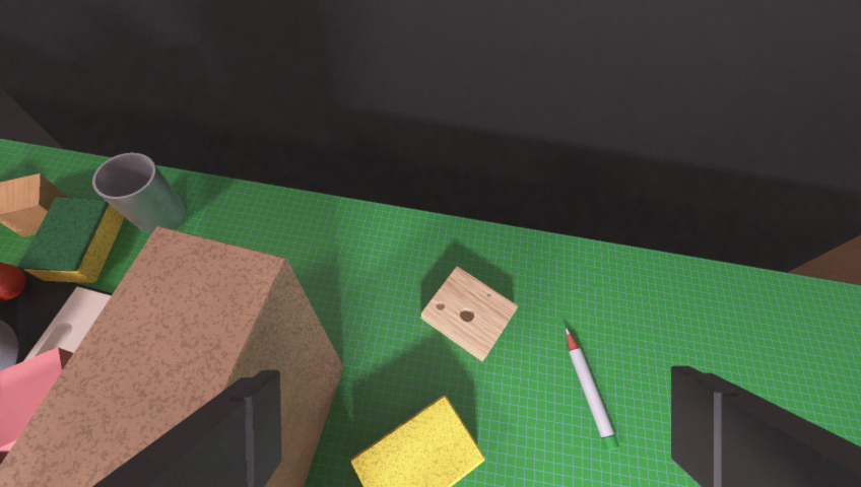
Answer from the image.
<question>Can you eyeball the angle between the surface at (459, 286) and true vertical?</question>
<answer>90 degrees.</answer>
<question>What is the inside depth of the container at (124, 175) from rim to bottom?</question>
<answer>8 cm.</answer>
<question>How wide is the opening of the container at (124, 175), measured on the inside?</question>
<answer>5 cm.</answer>
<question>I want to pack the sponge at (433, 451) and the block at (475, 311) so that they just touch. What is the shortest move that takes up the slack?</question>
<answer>6 cm.</answer>
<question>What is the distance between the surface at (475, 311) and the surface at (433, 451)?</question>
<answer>15 cm.</answer>
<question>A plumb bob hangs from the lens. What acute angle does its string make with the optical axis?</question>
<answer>29 degrees.</answer>
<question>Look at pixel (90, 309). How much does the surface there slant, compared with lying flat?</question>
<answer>0 degrees.</answer>
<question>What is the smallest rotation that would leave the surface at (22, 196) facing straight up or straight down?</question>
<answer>0 degrees.</answer>
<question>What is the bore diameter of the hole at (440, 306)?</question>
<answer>1 cm.</answer>
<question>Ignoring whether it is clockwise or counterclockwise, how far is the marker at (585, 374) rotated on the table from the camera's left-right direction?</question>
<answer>77 degrees.</answer>
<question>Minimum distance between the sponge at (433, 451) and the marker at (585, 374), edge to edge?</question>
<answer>13 cm.</answer>
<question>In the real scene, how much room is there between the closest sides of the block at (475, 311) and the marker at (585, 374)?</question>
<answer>6 cm.</answer>
